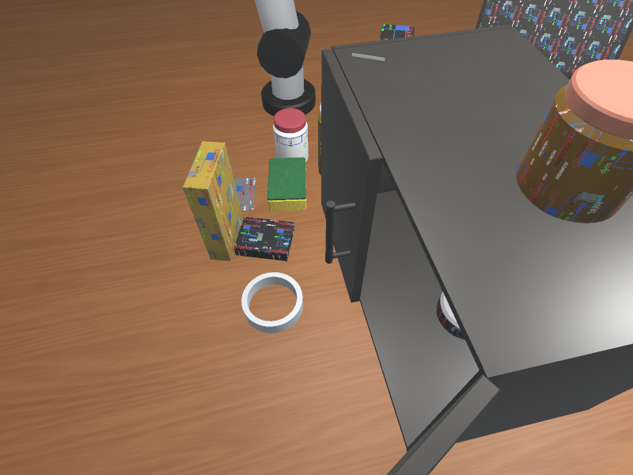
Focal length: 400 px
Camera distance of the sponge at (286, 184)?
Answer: Approx. 73.9 cm.
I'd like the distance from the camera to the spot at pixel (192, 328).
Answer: Approx. 60.9 cm.
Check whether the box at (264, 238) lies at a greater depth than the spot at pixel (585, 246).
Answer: Yes.
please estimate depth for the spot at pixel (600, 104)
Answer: Approx. 27.4 cm.
